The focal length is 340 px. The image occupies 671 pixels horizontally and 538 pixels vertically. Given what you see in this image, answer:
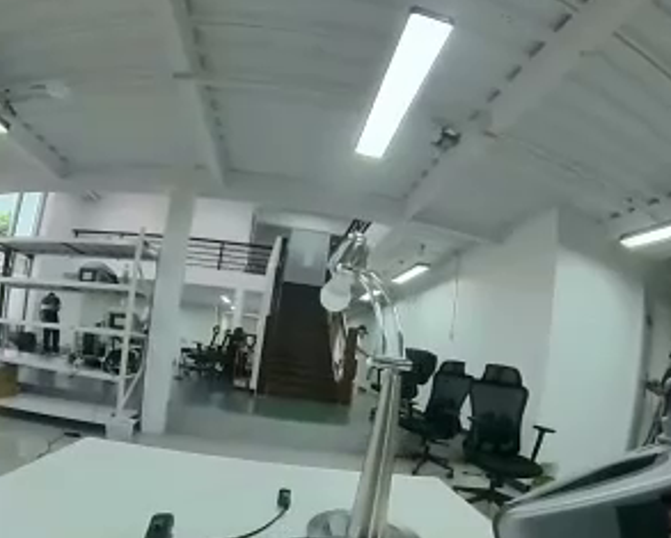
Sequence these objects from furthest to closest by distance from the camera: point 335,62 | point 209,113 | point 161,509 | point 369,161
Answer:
point 369,161, point 209,113, point 335,62, point 161,509

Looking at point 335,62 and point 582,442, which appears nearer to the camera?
point 335,62

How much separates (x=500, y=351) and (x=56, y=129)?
4939 mm

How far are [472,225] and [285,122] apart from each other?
238.5 cm

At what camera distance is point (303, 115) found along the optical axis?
2738mm

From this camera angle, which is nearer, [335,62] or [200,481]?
[200,481]

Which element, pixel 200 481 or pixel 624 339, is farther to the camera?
pixel 624 339

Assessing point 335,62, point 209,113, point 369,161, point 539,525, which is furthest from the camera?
point 369,161

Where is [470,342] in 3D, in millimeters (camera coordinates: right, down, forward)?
(1680, 839, 4094)

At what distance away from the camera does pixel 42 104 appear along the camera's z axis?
2374 mm

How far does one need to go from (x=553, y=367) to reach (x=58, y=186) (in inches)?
215.99

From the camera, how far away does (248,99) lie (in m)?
2.59

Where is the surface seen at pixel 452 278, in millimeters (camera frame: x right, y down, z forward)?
(1670, 87, 4955)

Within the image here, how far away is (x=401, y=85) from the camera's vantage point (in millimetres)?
1835

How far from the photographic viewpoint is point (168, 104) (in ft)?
8.55

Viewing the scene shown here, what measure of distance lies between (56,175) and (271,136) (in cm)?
242.0

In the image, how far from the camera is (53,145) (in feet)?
9.73

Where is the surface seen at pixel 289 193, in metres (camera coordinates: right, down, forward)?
(-0.466, -0.797, 3.695)

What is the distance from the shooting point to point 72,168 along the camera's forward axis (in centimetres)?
339.5

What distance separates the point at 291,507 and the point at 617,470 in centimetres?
44.5

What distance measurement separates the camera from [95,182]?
11.220ft

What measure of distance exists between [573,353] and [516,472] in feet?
4.80

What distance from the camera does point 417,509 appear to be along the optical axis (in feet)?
1.58
